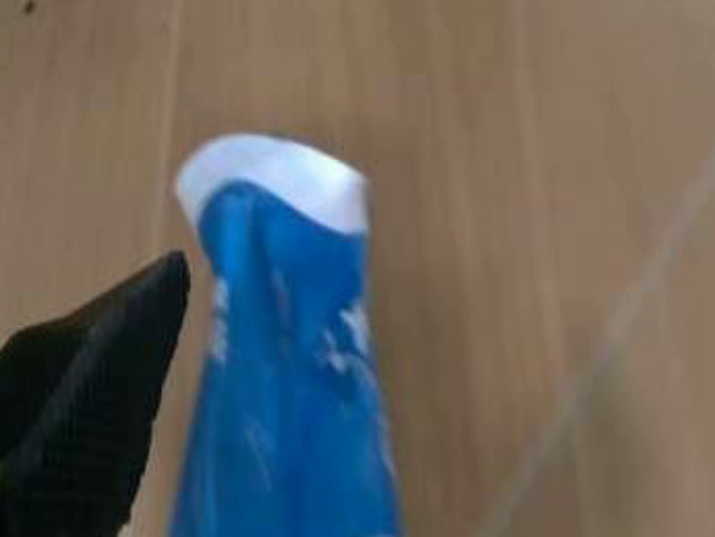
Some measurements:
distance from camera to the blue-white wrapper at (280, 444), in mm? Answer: about 202 millimetres
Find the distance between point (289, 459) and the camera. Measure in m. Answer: about 0.202 metres
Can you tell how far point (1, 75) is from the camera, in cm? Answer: about 27.2 centimetres
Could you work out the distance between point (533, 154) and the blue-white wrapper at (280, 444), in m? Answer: about 0.134 metres
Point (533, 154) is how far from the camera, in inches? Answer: about 10.4 inches
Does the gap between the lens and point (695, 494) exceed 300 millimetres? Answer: no
